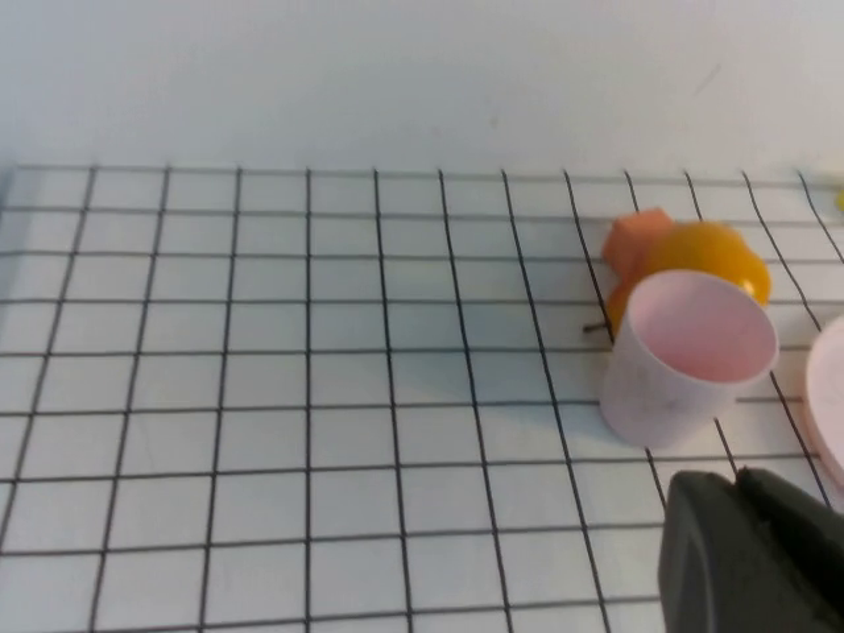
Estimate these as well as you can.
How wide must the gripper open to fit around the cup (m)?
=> Approximately 0.071 metres
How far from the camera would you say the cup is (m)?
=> Approximately 0.474 metres
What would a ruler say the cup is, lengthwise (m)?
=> Approximately 0.102 metres
